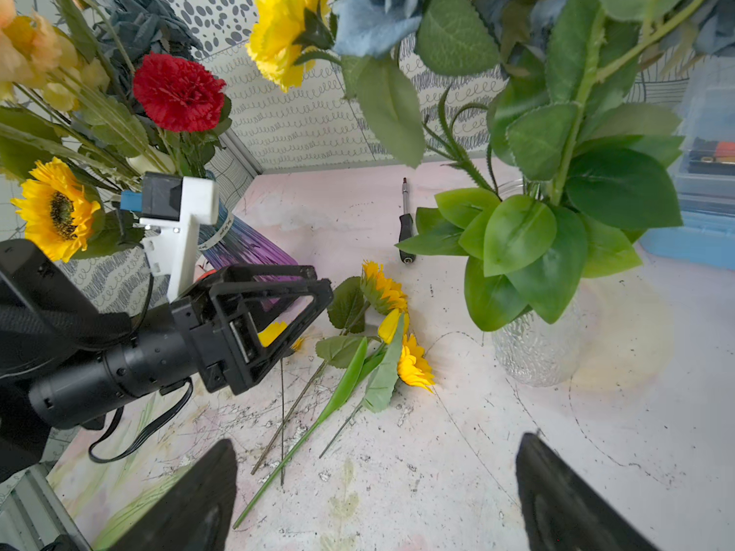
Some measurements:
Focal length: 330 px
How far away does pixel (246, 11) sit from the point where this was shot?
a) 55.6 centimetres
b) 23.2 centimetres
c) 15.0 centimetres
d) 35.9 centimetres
a) 55.6 centimetres

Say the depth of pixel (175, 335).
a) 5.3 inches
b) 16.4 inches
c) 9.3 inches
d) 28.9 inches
c) 9.3 inches

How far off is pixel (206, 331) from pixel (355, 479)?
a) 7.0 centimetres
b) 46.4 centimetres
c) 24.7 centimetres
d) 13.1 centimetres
c) 24.7 centimetres

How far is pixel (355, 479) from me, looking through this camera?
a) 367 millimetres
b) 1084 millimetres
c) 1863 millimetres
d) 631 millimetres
a) 367 millimetres

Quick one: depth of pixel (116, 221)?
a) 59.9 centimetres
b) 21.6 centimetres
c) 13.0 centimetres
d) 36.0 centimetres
d) 36.0 centimetres

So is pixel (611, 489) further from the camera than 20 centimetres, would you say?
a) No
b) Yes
b) Yes

